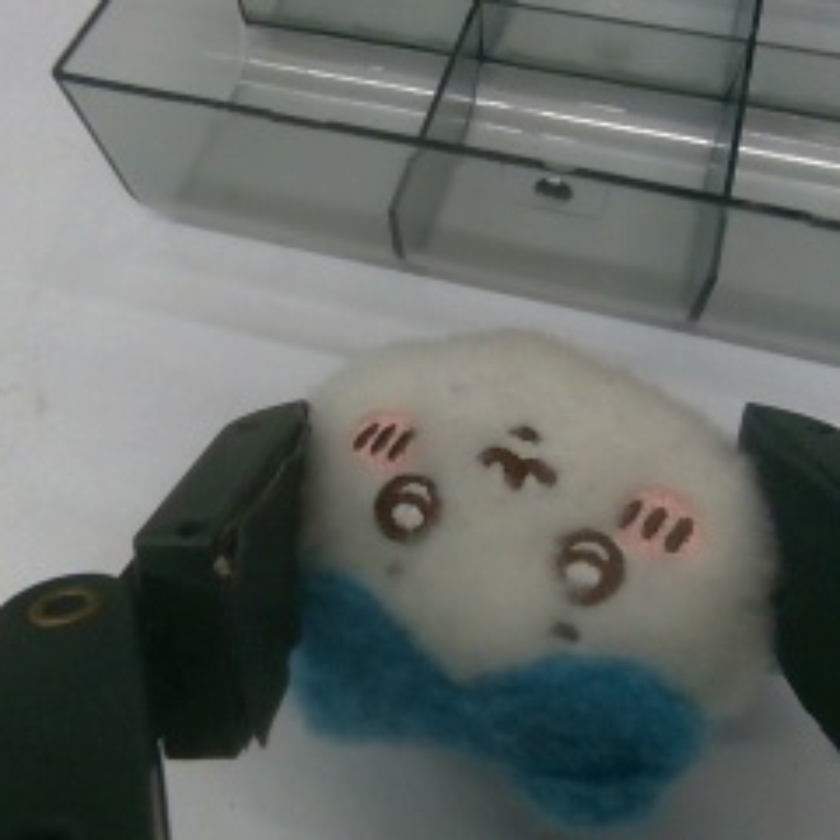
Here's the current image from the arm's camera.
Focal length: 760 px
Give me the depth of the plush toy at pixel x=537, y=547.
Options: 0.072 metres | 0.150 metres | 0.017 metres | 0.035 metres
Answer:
0.072 metres
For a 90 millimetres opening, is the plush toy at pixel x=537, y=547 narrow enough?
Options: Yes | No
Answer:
Yes
